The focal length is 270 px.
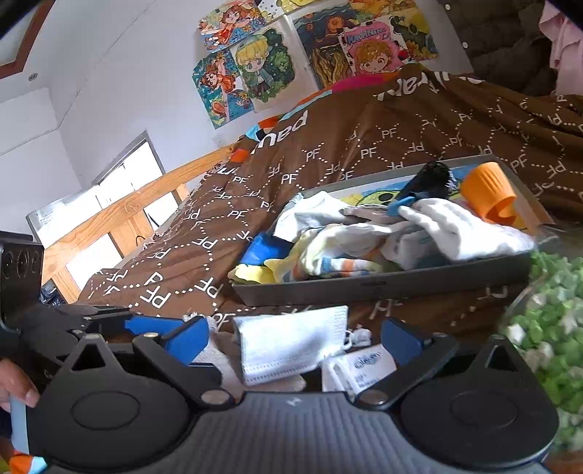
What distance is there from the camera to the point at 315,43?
85.4cm

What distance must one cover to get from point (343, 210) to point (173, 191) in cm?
58.2

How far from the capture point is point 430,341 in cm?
8.7

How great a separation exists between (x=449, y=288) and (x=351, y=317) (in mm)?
91

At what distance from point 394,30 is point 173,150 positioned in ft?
4.20

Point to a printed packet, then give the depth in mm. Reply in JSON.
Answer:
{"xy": [359, 368], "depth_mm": 168}

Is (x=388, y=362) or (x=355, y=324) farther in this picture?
(x=355, y=324)

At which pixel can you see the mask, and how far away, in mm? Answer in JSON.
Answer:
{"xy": [292, 343], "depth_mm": 174}

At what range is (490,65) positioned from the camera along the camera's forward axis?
1.449 feet

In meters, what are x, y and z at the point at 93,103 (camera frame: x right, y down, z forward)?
(-1.488, -1.101, 1.338)

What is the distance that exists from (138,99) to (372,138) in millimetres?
1490

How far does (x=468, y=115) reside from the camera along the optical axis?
15.44 inches

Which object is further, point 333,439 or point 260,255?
point 260,255

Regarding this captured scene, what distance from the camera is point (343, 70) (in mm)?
888

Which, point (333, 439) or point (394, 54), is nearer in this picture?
point (333, 439)

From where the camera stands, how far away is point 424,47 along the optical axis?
2.375 ft

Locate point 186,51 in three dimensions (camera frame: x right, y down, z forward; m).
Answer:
(-0.553, -1.022, 1.006)

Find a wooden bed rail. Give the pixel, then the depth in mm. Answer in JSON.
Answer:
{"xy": [120, 215], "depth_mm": 555}

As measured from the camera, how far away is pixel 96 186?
1.77m

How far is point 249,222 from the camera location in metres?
0.49

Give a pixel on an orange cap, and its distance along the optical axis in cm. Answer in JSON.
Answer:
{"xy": [490, 193], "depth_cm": 18.1}
